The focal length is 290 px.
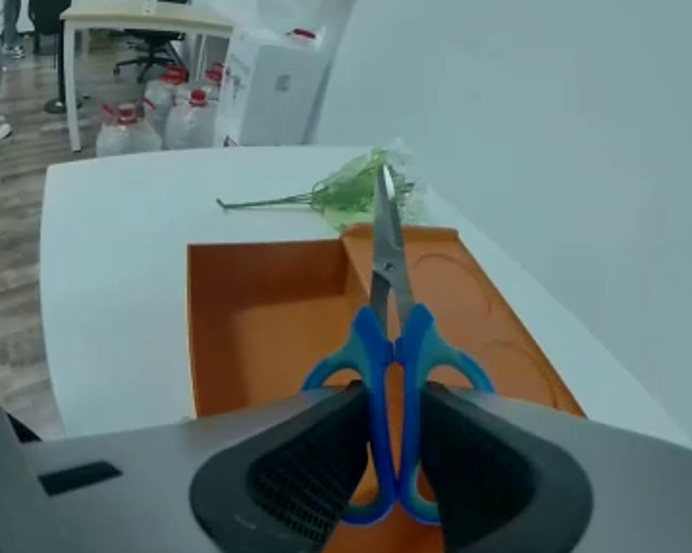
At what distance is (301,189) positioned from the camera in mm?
382

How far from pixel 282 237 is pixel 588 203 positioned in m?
0.602

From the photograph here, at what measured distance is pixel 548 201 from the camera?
53.3 centimetres

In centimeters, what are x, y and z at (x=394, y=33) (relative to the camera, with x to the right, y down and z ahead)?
(11.8, -70.3, 66.7)

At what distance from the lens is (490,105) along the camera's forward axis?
55.4cm

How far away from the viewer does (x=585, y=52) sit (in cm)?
36.2

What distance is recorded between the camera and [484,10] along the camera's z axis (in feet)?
1.546

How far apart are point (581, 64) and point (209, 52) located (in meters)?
1.565

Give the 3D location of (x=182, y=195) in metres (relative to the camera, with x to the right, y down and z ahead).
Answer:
(-0.190, -0.088, 0.312)

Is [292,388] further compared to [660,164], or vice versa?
[660,164]

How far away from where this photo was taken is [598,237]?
18.61 inches

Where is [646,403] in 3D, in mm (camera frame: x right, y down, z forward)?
(522, 254, 344)

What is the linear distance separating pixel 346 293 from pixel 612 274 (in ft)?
1.946

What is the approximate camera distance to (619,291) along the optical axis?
0.464 m

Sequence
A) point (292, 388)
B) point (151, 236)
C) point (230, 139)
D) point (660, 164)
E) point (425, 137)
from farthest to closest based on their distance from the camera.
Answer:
point (230, 139) > point (425, 137) > point (660, 164) > point (151, 236) > point (292, 388)

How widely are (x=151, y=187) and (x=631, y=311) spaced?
2.847 feet

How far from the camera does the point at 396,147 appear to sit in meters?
0.375

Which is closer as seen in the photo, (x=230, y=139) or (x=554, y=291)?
(x=554, y=291)

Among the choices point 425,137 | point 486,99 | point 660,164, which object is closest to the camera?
point 660,164

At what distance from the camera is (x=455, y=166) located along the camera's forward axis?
67.4cm

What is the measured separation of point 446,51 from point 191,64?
4.620ft

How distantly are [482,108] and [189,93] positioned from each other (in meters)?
1.076

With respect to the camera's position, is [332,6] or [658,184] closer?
[658,184]
